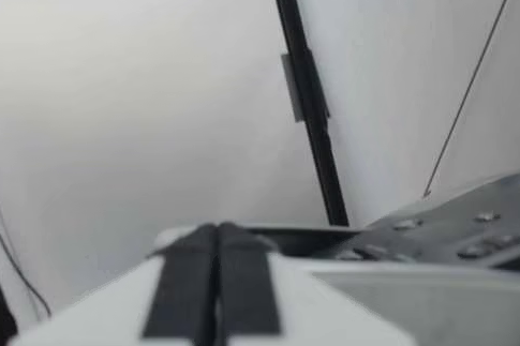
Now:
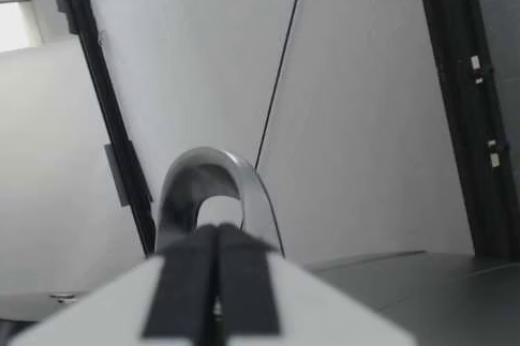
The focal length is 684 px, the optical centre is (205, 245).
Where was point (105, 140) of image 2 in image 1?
[282, 49]
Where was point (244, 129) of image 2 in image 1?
[463, 17]
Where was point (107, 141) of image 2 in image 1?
[285, 50]
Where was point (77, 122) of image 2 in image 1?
[251, 31]
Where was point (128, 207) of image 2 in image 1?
[302, 123]
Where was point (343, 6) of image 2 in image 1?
out of view
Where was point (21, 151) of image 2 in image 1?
[192, 63]
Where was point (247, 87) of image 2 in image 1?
out of view
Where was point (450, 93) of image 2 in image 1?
out of view
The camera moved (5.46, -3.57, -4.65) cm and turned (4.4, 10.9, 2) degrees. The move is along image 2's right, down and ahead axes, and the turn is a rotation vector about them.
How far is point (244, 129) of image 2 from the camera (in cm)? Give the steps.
In image 1: (463, 17)
Lens distortion: small
Corrected for the turn = (463, 17) rotated by (-4.4, -10.9, -2) degrees = (312, 78)
Parallax in x = 312 - 244 = 68 px
Pixels from centre = 312 - 205 = 107 px
Depth = (focal length * move right - pixels from centre * move ahead) / parallax = (684 * 5.46 - 107 * (-4.65)) / 68 = (3734.64 - (-497.55)) / 68 = 4232.19 / 68 = 62.2 cm
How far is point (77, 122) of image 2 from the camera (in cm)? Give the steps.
In image 1: (251, 31)
Lens distortion: small
Corrected for the turn = (251, 31) rotated by (-4.4, -10.9, -2) degrees = (114, 87)
Parallax in x = 114 - 77 = 37 px
Pixels from centre = 114 - 205 = -91 px
Depth = (focal length * move right - pixels from centre * move ahead) / parallax = (684 * 5.46 - (-91) * (-4.65)) / 37 = (3734.64 - 423.15) / 37 = 3311.49 / 37 = 89.5 cm
